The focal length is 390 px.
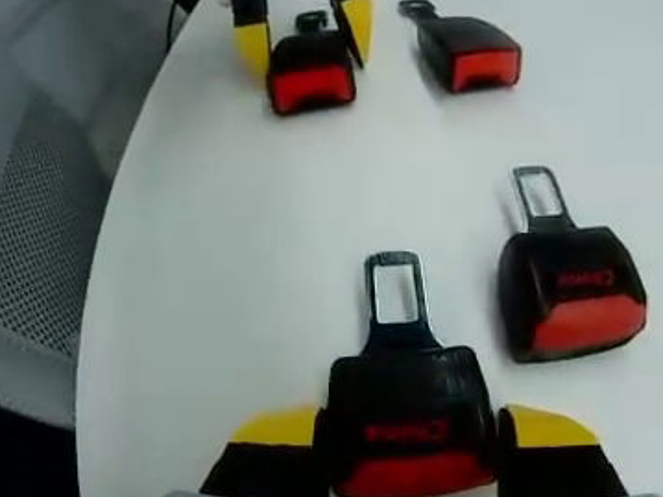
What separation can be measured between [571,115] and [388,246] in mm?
160

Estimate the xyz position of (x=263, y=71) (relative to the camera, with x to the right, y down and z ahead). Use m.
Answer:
(-0.048, -0.113, 0.233)

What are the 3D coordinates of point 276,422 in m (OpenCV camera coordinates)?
(-0.017, 0.047, 0.100)

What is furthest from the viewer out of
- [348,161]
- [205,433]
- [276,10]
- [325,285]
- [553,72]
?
[276,10]

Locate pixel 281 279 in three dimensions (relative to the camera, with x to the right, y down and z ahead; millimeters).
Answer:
(-22, 13, 169)

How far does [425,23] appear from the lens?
0.773ft

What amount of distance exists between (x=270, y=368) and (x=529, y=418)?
95mm

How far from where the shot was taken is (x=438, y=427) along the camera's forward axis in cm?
10.2

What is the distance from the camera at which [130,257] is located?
190 mm

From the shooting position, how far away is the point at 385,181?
0.634ft

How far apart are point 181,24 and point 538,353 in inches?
18.50

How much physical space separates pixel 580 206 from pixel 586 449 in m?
0.139

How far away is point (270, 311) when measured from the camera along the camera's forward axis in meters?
0.161

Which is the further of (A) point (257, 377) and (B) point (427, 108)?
(B) point (427, 108)

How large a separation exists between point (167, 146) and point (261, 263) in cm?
12.5

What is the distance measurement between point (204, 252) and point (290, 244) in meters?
0.044

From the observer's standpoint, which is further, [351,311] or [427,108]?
[427,108]

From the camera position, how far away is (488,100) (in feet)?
0.735

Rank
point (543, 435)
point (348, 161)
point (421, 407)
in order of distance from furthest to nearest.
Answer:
point (348, 161) > point (421, 407) > point (543, 435)

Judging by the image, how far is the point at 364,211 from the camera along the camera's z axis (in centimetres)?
18.4

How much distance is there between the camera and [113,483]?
12.4cm

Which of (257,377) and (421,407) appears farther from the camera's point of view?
(257,377)

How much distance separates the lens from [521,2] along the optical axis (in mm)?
303
